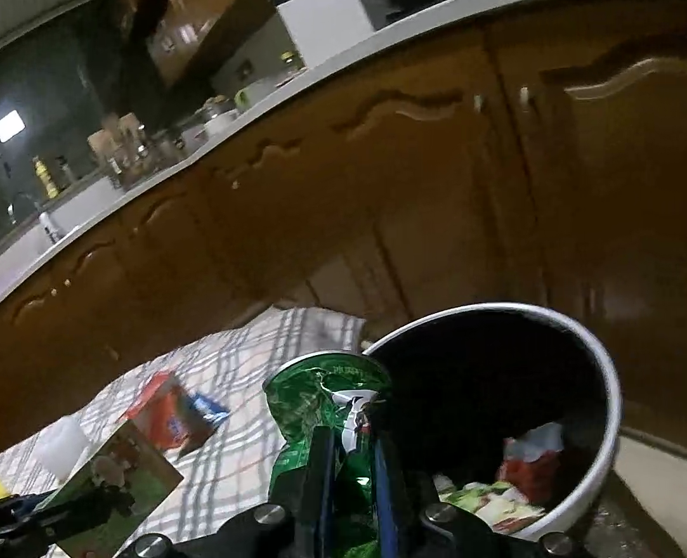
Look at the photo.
What's the depth of pixel (299, 64) in this frame? A rough figure will do. Don't use digits.
One thousand four hundred twenty-three millimetres.

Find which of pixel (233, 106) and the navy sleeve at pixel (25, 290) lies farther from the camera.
Not visible.

Find a crushed can and give the pixel.
(335, 409)

